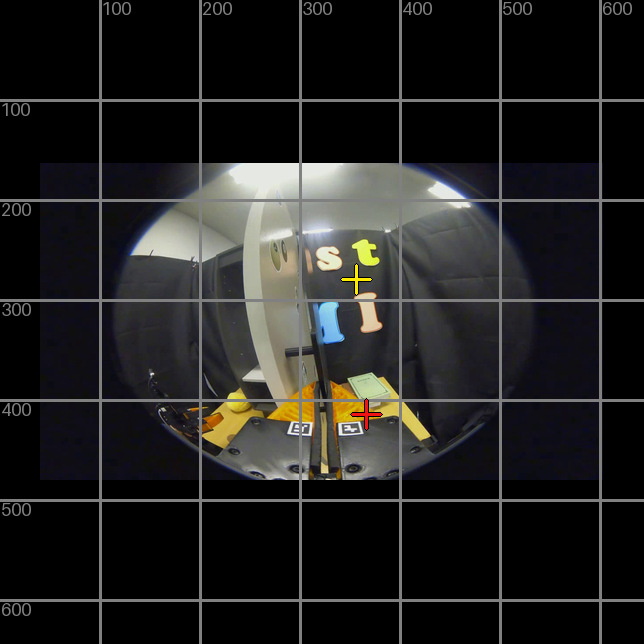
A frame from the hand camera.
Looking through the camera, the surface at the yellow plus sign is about 36 in away.
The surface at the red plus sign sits 3 in from the camera.
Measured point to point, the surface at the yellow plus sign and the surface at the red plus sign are 38 in apart.
